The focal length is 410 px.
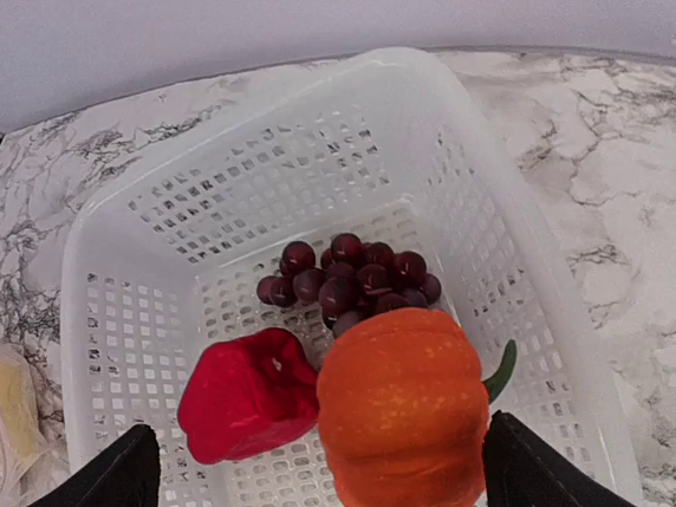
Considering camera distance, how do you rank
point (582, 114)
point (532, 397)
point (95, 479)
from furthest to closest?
point (582, 114) → point (532, 397) → point (95, 479)

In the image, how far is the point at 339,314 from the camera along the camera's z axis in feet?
0.708

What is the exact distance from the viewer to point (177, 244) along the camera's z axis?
0.937 feet

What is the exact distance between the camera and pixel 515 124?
280 mm

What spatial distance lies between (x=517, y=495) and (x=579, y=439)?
7.6 centimetres

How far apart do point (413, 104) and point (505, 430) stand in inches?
7.13

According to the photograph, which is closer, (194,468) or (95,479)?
(95,479)

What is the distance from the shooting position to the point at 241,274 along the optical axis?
0.306 m

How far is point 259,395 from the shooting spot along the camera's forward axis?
19.3 cm

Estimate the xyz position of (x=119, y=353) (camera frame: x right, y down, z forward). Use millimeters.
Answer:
(-139, 65, 230)

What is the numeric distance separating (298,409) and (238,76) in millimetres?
337

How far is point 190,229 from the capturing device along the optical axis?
11.00 inches

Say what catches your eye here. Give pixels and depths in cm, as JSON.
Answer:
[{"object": "red pepper", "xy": [246, 394], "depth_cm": 19.4}, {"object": "orange pumpkin", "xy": [405, 418], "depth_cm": 9.6}]

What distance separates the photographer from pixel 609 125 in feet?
0.841

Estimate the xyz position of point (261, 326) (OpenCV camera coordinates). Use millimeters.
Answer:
(-54, 52, 284)

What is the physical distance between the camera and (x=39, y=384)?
34.3 cm

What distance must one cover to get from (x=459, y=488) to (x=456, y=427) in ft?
0.056

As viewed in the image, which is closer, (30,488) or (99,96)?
(30,488)
